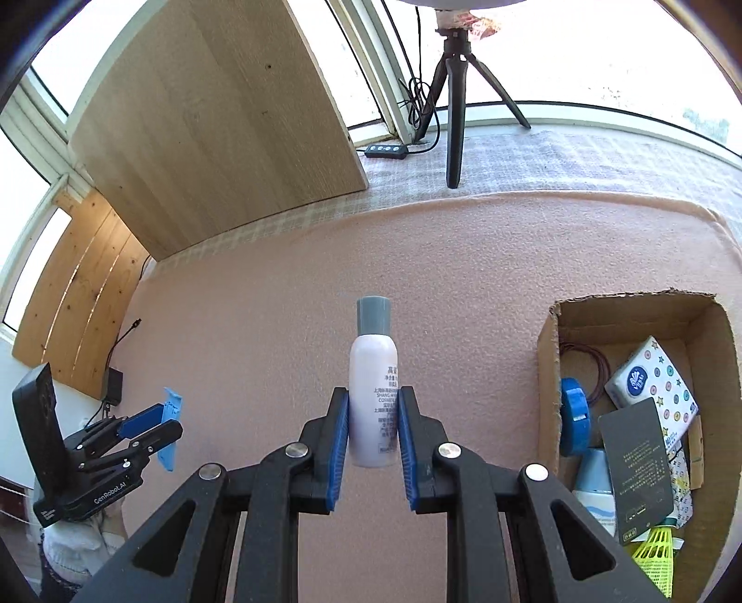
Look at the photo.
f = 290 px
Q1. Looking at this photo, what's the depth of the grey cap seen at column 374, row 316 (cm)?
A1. Around 12.1 centimeters.

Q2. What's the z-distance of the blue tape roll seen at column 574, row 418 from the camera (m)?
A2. It's 0.119 meters away.

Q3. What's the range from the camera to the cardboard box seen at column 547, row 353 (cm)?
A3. 14.9 centimeters from the camera.

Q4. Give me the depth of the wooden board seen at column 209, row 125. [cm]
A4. Roughly 27.2 centimeters from the viewpoint.

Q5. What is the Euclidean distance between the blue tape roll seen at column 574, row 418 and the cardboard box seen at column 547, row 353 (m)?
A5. I get 0.044 meters.

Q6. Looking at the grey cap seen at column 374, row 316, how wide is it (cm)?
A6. Looks like 1.4 centimeters.

